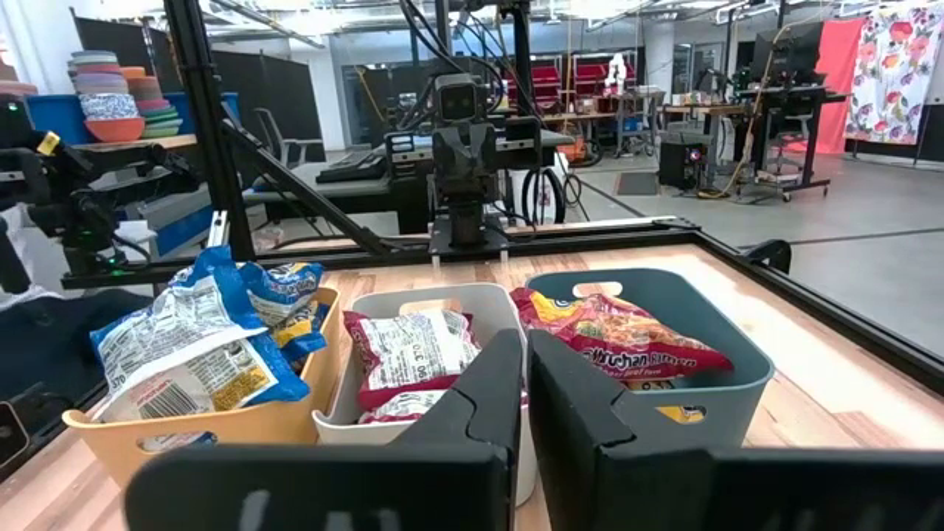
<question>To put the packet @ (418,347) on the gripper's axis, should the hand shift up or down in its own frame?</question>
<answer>down</answer>
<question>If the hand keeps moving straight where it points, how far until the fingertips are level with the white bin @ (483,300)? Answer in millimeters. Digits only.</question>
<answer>333</answer>
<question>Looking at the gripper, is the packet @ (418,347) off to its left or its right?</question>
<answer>left</answer>
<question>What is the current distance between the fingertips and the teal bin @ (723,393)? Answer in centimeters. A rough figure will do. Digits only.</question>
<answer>22</answer>
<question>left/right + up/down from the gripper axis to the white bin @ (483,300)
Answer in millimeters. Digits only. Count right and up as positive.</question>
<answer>[-8, -136]</answer>
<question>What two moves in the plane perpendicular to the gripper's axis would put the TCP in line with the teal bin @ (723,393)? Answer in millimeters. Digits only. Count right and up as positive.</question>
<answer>[130, -108]</answer>
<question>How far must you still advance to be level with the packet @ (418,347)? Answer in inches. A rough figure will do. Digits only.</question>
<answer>8</answer>
